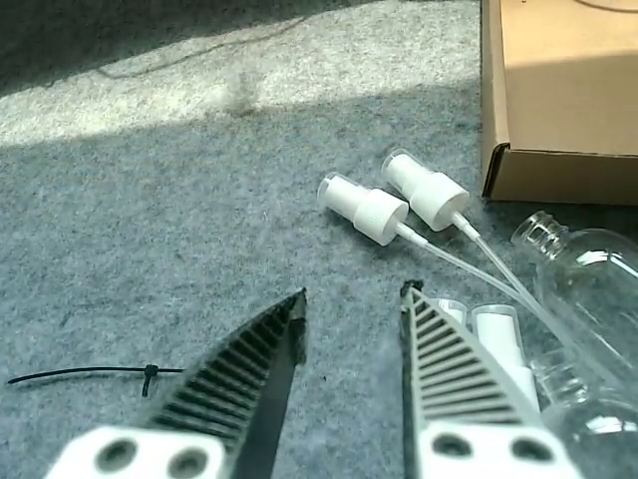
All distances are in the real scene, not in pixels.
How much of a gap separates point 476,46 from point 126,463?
0.883 feet

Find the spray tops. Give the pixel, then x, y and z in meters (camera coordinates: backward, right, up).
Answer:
(364,209), at (-0.209, 0.021, 0.014)

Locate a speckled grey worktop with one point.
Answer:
[151, 230]

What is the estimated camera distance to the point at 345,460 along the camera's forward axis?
0.601 ft

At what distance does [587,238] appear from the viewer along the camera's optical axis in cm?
17.6

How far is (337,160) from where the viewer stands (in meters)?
0.247

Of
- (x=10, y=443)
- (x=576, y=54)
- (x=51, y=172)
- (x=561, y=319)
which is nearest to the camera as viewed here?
(x=561, y=319)

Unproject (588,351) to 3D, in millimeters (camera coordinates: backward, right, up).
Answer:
(-184, 110, -46)

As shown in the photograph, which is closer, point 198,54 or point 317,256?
point 317,256

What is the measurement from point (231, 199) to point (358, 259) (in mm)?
81

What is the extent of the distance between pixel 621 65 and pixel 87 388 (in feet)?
1.037

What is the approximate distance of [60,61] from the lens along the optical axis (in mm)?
332

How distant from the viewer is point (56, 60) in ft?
1.095

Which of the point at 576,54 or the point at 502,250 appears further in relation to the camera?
the point at 576,54

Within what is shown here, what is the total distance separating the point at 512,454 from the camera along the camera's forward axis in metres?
0.074

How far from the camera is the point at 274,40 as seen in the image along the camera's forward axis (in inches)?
11.69

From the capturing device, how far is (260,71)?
0.287 metres

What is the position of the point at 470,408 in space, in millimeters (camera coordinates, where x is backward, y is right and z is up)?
(-88, 30, -33)

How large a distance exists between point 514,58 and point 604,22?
0.054 metres
